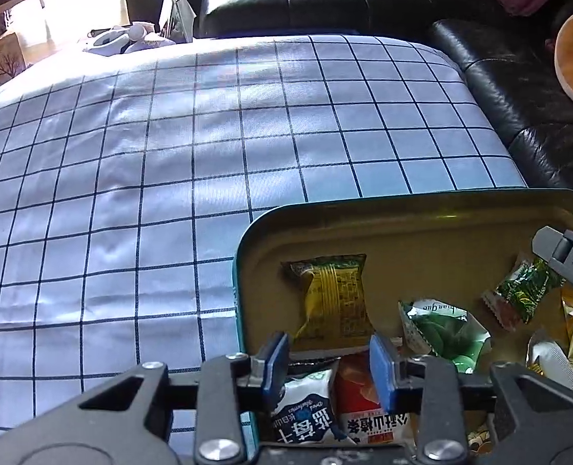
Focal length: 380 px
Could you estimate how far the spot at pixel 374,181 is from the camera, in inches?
Somewhere near 11.0 inches.

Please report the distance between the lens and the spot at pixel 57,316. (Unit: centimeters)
21.7 centimeters from the camera.

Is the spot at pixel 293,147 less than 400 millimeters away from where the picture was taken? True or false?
True

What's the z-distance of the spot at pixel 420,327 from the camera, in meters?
Somewhere near 0.193 meters.

